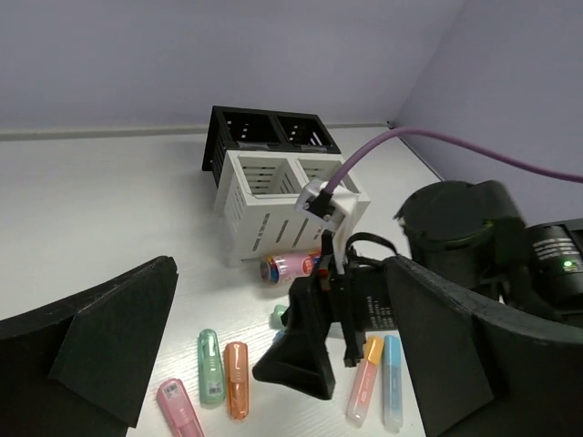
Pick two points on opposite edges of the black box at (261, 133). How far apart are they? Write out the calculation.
True span ≈ 20.0 cm
Endpoints: (205, 148), (319, 118)
Span in the image = √((319 − 205)² + (148 − 118)²) = 118 px
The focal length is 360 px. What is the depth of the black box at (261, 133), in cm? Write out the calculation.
Distance from the camera = focal length × true span / span in the image = 360 × 20.0 / 118 = 61.0 cm
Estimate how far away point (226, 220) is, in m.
0.548
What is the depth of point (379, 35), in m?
0.797
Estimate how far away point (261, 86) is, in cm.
75.2
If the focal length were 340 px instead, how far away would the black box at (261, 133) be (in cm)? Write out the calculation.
Distance from the camera = focal length × true span / span in the image = 340 × 20.0 / 118 = 57.6 cm
